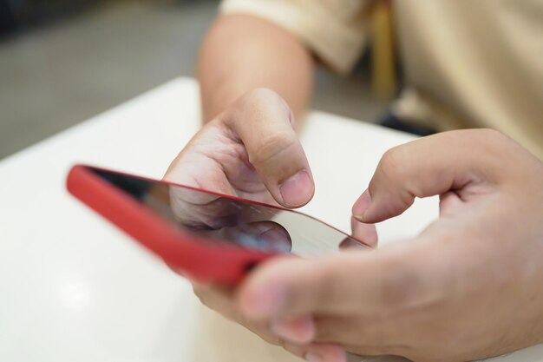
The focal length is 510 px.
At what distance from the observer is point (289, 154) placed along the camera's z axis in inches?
11.7

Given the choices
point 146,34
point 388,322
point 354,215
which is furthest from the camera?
point 146,34

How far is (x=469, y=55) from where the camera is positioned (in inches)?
20.2

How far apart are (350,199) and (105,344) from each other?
0.20m

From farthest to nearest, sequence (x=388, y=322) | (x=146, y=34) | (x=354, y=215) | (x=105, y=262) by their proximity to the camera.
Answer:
(x=146, y=34)
(x=105, y=262)
(x=354, y=215)
(x=388, y=322)

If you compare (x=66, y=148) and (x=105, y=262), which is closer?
(x=105, y=262)

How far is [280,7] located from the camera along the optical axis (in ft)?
1.94

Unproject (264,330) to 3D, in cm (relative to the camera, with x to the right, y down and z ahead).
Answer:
(0, 7, 24)

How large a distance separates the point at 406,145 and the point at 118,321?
20 cm

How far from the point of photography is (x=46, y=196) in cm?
43

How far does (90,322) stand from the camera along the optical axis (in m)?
0.32

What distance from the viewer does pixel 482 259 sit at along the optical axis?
0.71ft

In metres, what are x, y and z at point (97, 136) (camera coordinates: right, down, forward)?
(-0.17, -0.04, 0.51)

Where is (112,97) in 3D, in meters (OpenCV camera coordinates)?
(-0.51, -0.27, 1.64)

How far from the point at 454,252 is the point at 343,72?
0.49m

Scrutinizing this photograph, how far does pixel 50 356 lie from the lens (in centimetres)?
30

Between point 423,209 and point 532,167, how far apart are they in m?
0.14

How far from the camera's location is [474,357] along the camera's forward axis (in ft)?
0.89

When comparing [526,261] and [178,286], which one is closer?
[526,261]

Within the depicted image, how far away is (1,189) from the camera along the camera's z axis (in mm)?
438

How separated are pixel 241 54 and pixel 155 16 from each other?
6.42 feet

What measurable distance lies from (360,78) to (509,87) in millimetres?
1207

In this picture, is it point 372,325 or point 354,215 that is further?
point 354,215
